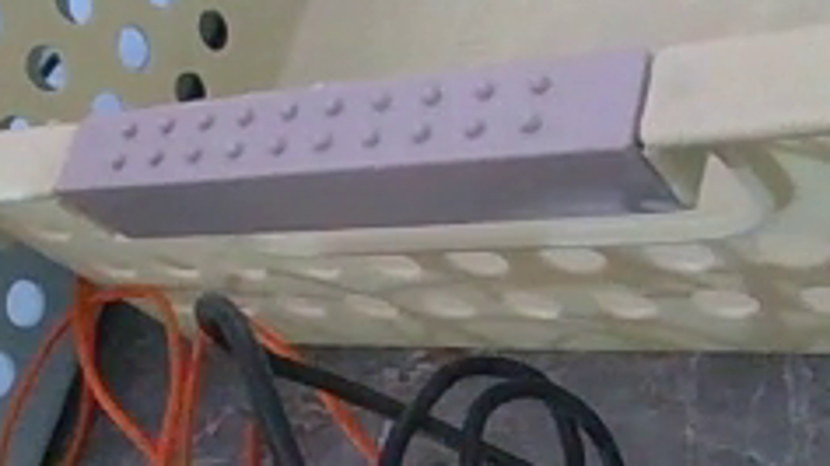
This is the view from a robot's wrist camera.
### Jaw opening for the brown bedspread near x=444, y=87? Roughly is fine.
brown bedspread not found

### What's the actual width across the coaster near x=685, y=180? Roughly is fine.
can't see any coaster

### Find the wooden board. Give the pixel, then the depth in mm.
no wooden board in this image

